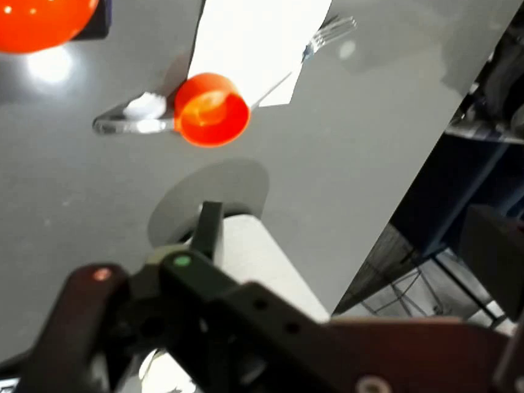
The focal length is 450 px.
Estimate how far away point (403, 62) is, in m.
0.642
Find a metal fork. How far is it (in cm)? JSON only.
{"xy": [331, 33], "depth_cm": 51.8}
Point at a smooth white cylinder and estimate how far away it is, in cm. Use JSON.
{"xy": [263, 264], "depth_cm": 60.8}
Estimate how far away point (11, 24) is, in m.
0.217
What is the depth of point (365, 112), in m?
0.679
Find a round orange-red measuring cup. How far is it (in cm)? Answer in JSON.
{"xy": [214, 113], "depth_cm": 46.6}
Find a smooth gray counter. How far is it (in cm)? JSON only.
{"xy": [54, 198], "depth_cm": 45.7}
